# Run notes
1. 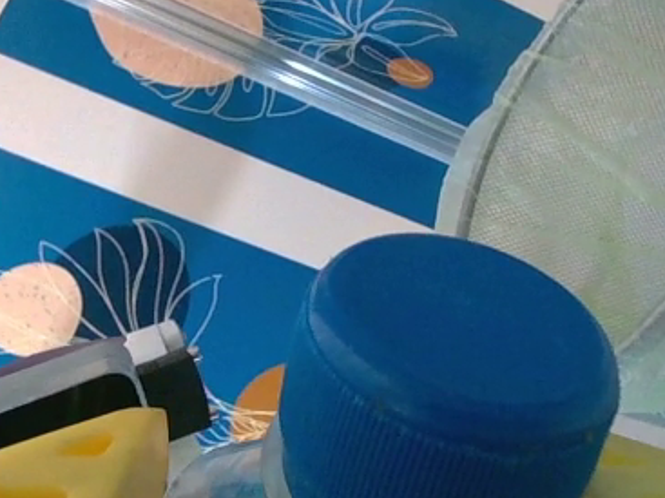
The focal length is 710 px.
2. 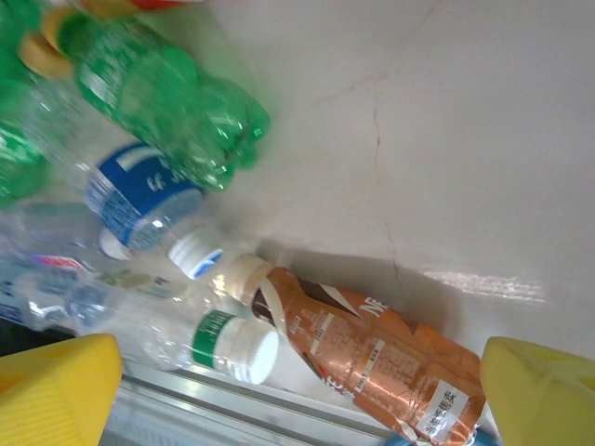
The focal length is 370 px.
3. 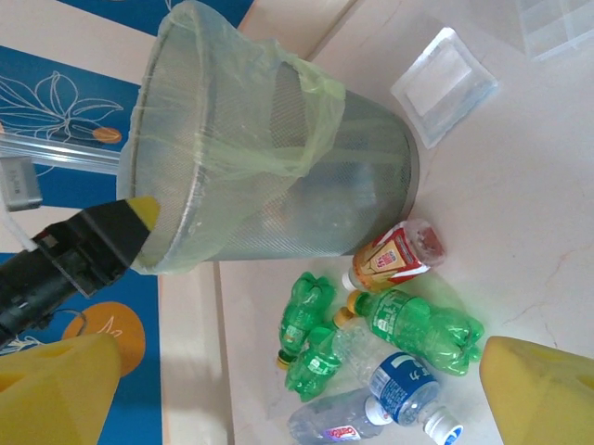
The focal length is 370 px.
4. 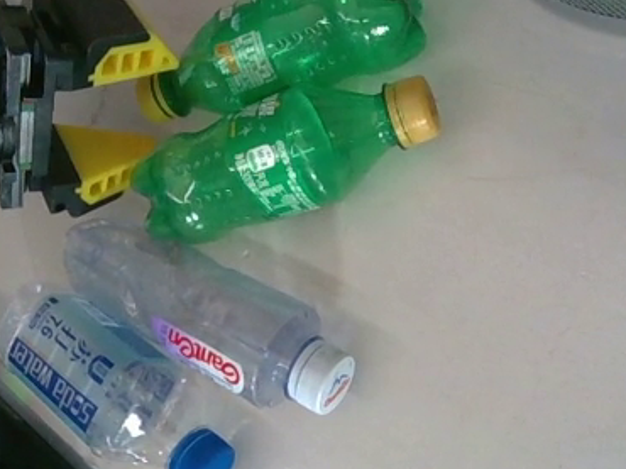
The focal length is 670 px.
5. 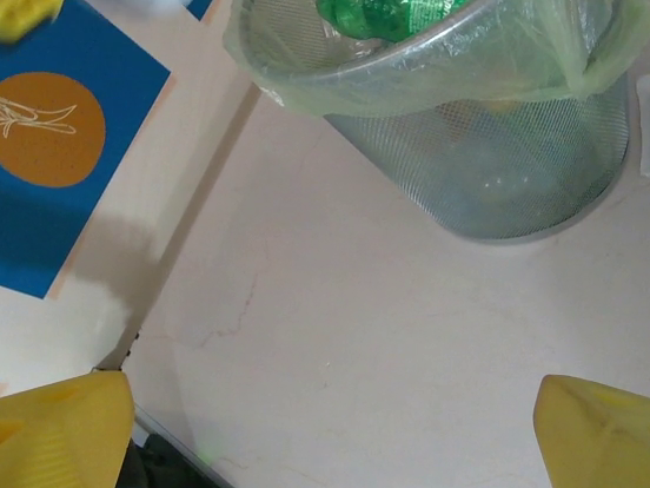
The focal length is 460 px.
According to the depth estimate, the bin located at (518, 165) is 329 mm from the camera.
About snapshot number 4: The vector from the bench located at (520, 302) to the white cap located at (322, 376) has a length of 96 mm.
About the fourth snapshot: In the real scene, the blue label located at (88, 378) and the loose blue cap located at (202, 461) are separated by 75 mm, point to point.
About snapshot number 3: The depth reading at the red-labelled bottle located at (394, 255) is 388 mm.
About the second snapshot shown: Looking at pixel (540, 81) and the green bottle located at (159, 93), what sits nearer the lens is pixel (540, 81).
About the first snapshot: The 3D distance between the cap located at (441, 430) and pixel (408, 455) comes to 4 mm.
